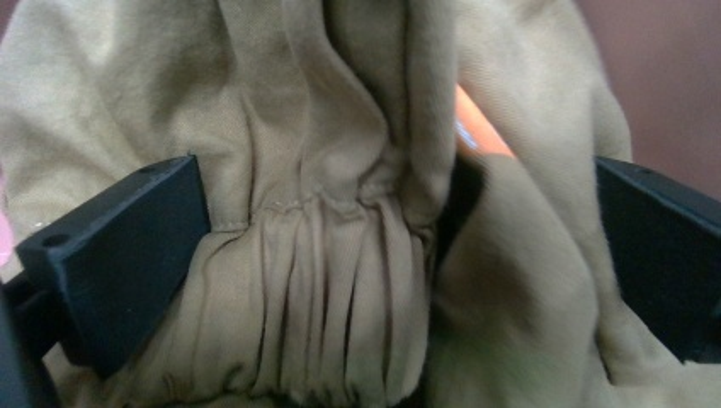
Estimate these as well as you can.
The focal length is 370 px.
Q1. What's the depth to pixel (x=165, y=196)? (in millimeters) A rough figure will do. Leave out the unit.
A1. 73

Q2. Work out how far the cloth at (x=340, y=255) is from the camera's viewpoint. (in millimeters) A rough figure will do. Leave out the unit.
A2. 74

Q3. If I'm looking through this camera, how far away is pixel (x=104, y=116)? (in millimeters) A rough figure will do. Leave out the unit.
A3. 87

